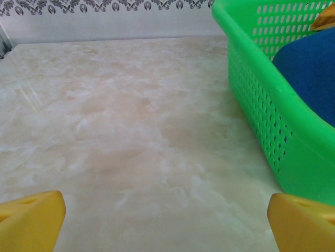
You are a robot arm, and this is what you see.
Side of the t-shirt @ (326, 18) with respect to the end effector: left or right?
Right
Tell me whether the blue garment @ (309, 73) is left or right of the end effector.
Right
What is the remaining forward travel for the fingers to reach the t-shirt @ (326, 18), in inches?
Approximately 8.2in
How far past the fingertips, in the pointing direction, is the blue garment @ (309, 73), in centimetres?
Approximately 10.1cm
